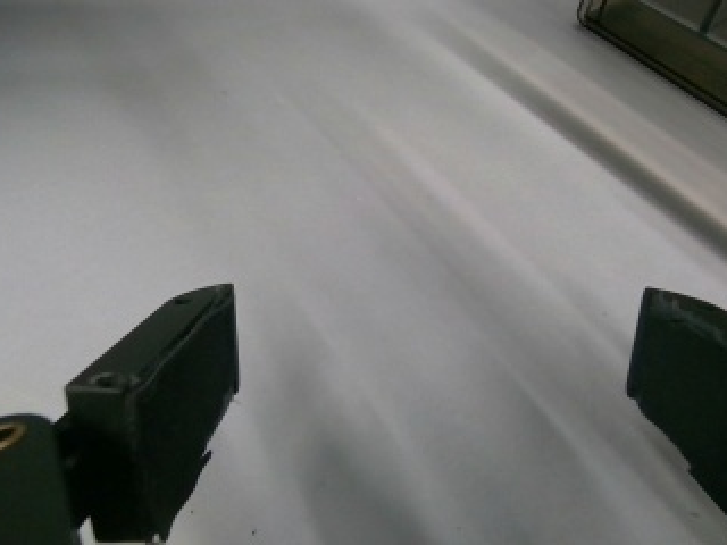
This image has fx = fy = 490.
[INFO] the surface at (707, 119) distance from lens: 170 mm.
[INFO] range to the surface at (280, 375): 128 mm.
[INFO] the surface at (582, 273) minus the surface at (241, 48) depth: -64 mm.
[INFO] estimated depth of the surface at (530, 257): 143 mm.
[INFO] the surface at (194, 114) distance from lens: 184 mm.
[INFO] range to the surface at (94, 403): 62 mm.
